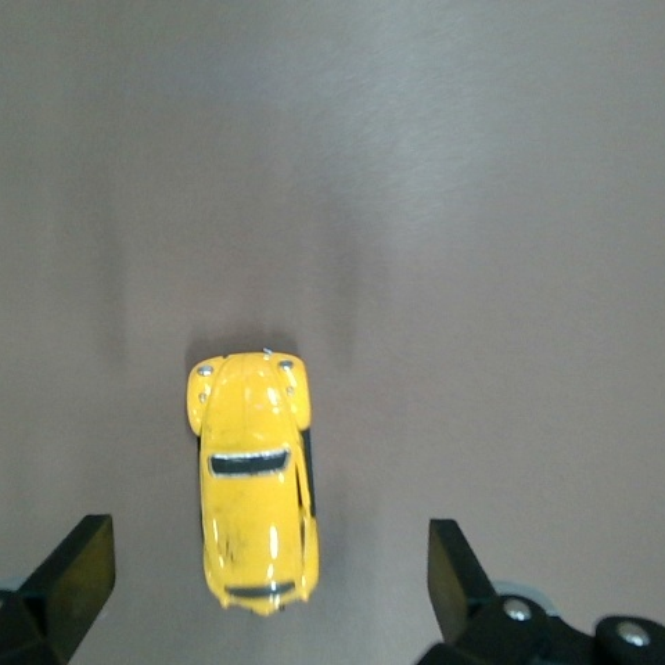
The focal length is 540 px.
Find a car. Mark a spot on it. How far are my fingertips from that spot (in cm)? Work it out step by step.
Where the fingertips would meet: at (275, 529), depth ≈ 16.4 cm
Car: at (254, 480), depth ≈ 19.2 cm
Forward = object depth - fingertip depth = 19.2 - 16.4 = 2.8 cm
Right of the fingertips ≈ -0.9 cm
Down from the fingertips ≈ -0.8 cm
Straight-line distance = √(forward² + right² + down²) = √(2.8² + (-0.9)² + (-0.8)²) = 3.0 cm
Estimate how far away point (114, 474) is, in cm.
22.0
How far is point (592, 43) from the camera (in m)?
0.214
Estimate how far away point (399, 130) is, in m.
0.213
